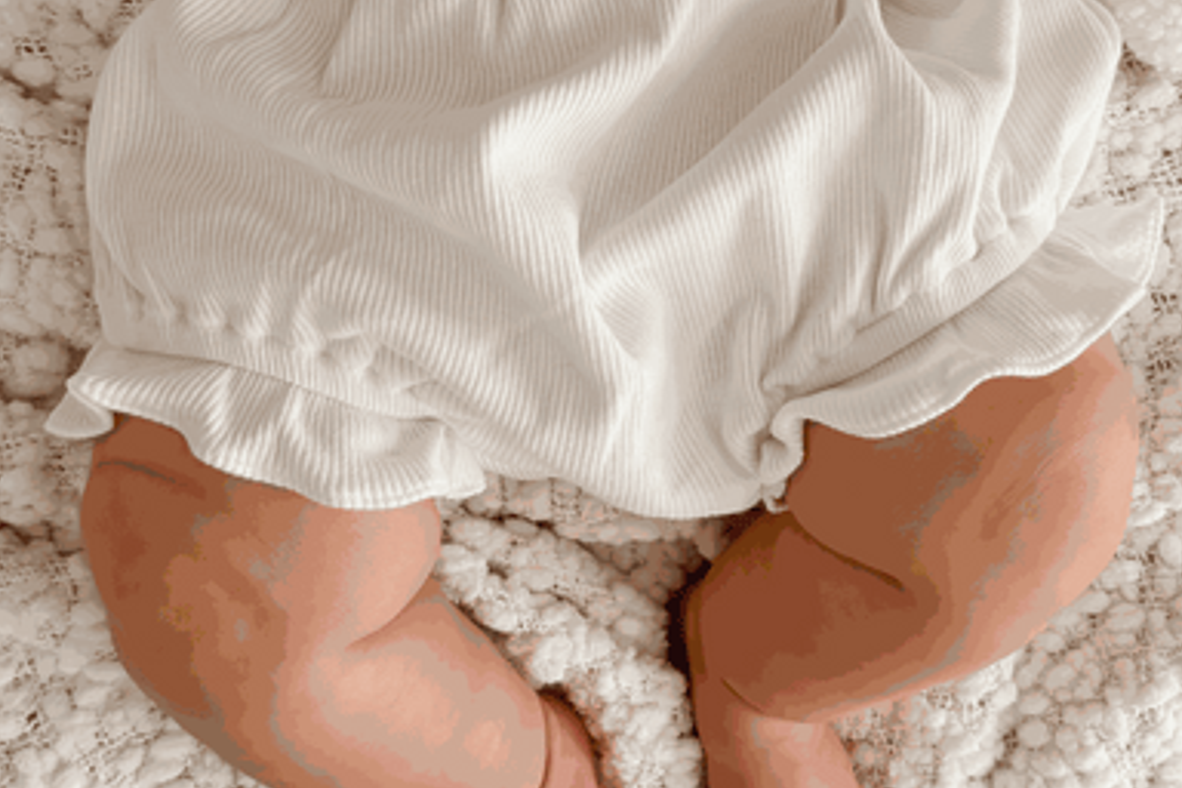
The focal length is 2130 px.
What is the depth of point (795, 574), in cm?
53.0
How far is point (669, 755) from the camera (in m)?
0.584
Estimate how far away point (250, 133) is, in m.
0.499
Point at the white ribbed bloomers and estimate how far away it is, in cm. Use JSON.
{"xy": [583, 136], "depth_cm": 49.4}
